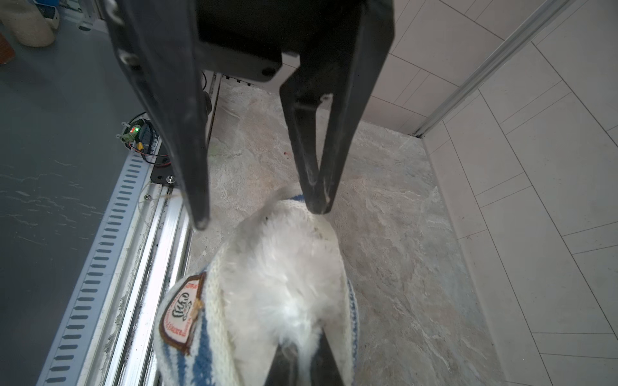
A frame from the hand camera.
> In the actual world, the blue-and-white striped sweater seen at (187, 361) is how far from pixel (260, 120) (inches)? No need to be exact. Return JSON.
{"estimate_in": 22}
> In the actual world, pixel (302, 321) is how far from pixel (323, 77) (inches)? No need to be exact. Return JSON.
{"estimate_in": 4}
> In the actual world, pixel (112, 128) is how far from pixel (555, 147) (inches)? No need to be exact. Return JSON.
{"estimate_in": 37}
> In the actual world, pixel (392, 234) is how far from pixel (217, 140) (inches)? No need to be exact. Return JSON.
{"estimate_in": 19}
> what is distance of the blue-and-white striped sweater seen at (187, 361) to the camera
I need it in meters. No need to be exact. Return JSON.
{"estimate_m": 0.09}
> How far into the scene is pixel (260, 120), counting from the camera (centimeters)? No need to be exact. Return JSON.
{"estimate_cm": 57}
